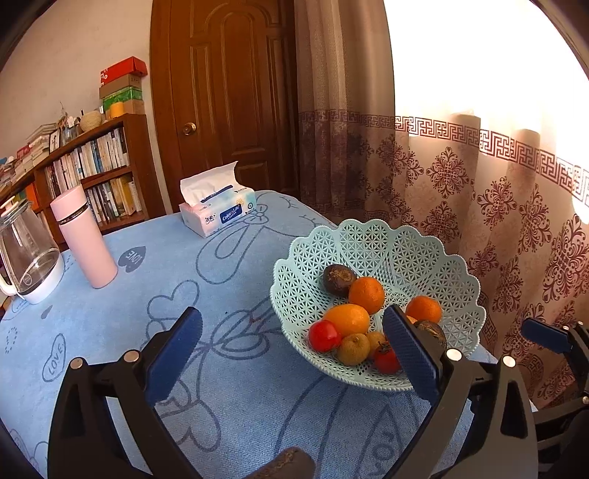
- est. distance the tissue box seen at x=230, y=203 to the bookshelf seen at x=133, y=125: 906 mm
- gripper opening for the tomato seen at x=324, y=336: 23 mm
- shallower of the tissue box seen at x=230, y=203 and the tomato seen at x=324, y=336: The tomato
